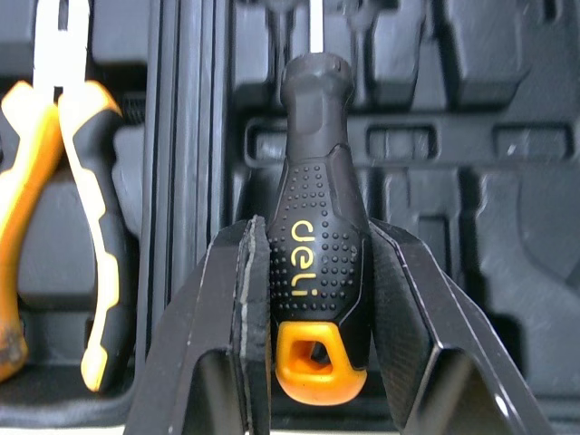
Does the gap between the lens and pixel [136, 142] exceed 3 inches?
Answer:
Yes.
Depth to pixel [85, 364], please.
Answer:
Its depth is about 4.4 inches.
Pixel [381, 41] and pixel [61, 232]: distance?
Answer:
Roughly 5.0 inches.
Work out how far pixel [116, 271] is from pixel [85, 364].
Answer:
Somewhere around 1.2 inches.
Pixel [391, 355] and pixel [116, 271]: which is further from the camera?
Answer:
I'd go with pixel [116, 271].
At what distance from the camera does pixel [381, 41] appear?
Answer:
I'd estimate 4.8 inches.
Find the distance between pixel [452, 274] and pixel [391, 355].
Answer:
The distance is about 2.4 inches.
